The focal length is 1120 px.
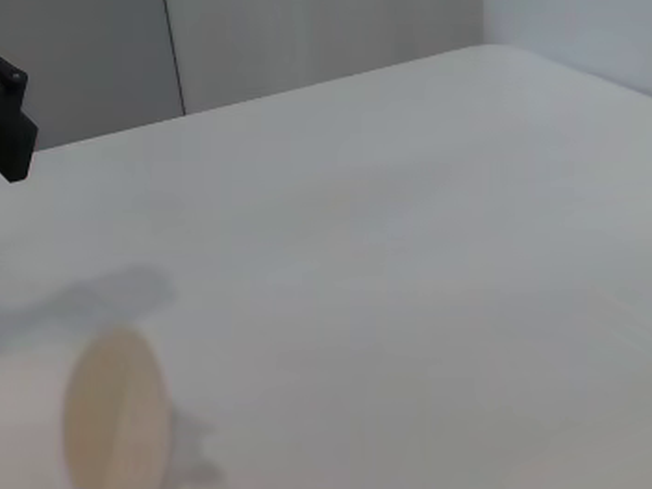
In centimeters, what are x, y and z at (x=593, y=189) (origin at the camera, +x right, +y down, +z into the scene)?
(14.3, -2.9, 61.9)

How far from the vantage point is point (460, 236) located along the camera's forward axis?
1.903 feet

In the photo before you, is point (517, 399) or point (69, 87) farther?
point (69, 87)

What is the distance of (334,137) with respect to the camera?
2.368 ft

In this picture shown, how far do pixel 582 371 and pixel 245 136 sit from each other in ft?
1.119

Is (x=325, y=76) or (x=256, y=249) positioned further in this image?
(x=325, y=76)

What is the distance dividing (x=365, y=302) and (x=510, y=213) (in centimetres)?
11.7

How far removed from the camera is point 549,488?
15.68 inches

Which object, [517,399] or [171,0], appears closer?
[517,399]

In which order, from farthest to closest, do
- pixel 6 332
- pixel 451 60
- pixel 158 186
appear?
pixel 451 60
pixel 158 186
pixel 6 332

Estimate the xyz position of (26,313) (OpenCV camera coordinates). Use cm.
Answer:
(-14.6, 3.4, 53.9)

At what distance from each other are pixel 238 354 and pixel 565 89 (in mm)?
372

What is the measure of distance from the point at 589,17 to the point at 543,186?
0.188 m

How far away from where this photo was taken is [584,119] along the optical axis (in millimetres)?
715

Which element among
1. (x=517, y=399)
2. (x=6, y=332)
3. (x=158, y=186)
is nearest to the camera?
(x=517, y=399)

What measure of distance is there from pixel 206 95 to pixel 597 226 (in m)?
1.545

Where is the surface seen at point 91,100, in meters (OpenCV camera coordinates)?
(-0.445, -0.274, 2.110)

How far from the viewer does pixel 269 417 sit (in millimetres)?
446

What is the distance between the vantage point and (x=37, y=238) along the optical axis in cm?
62.0

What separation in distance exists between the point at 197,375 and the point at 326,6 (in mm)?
1127

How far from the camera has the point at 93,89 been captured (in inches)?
82.76

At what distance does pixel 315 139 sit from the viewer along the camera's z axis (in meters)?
0.725

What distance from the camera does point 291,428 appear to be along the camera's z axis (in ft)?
1.438
